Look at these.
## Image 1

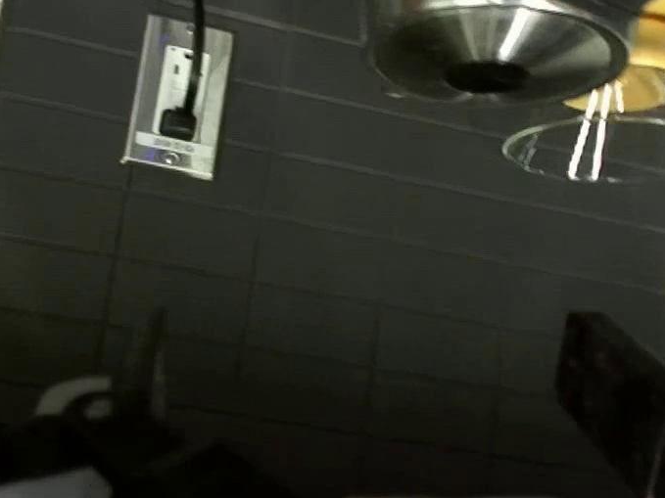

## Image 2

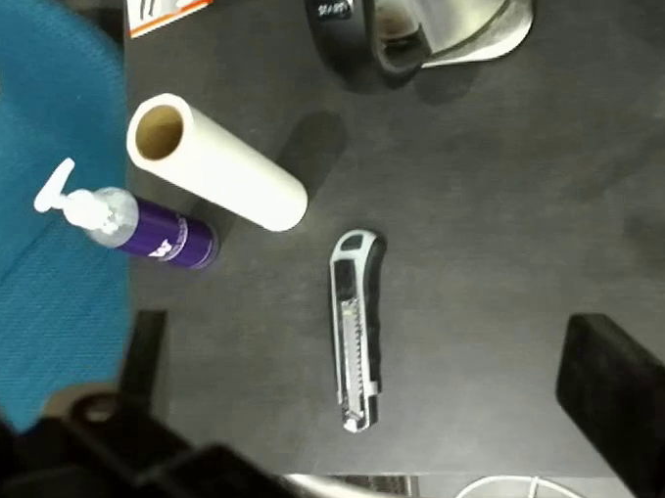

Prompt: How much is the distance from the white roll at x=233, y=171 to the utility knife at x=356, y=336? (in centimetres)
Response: 17.3 centimetres

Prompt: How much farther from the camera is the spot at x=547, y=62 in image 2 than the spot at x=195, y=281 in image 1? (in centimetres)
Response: 9.4 centimetres

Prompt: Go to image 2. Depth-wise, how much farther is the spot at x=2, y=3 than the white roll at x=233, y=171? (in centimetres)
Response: 44.7 centimetres

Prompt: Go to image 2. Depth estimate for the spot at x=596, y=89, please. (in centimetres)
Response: 58.0 centimetres

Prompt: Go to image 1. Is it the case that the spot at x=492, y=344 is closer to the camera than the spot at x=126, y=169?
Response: no

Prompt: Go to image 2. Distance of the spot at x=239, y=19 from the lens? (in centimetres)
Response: 71.8 centimetres

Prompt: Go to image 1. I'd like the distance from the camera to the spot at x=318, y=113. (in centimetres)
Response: 54.8 centimetres

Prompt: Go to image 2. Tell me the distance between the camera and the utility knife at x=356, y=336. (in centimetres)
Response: 59.5 centimetres

